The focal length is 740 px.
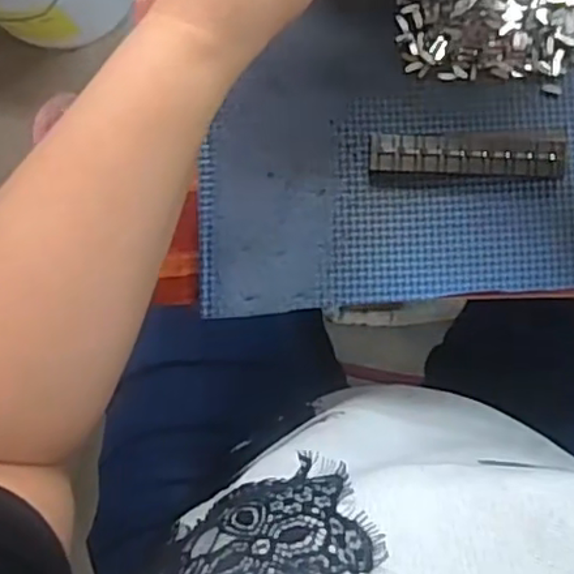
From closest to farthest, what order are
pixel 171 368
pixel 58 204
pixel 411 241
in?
pixel 58 204
pixel 411 241
pixel 171 368

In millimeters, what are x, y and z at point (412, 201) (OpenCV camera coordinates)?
(66, -45, 387)

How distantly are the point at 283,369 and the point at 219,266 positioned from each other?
0.22m

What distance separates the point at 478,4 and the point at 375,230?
0.13 metres

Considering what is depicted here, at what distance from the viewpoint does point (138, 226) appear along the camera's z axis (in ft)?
1.00

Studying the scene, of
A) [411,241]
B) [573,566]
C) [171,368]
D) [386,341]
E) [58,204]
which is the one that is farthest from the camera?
[386,341]

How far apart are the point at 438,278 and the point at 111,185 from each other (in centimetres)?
18.4

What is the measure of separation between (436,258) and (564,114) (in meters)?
0.10

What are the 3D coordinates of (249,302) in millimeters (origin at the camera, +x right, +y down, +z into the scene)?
(-19, 8, 388)

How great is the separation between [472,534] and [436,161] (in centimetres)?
19.0

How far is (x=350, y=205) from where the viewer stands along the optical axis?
1.269ft

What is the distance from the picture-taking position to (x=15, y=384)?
11.22 inches

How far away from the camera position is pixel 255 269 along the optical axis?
1.275ft

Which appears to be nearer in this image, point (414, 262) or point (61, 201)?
point (61, 201)

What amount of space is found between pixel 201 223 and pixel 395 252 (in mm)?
104

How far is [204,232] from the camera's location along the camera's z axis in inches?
15.32

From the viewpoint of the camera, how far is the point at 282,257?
0.39 meters

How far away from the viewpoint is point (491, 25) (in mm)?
388

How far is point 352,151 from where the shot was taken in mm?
388

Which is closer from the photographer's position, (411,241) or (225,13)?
(225,13)

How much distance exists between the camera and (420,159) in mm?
376

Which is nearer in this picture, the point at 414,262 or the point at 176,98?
the point at 176,98

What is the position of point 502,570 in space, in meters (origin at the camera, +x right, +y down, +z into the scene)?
(0.073, 0.096, 0.251)
